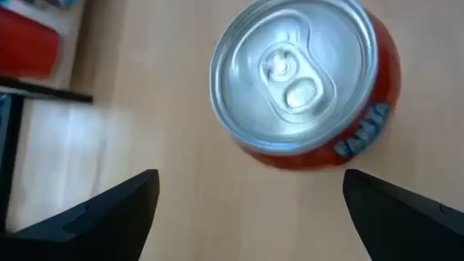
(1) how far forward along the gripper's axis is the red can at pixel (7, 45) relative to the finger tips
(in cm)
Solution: 18 cm
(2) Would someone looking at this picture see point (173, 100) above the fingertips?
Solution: yes
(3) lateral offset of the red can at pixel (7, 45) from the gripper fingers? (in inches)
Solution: 9 in to the left
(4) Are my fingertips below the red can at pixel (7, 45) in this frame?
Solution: yes
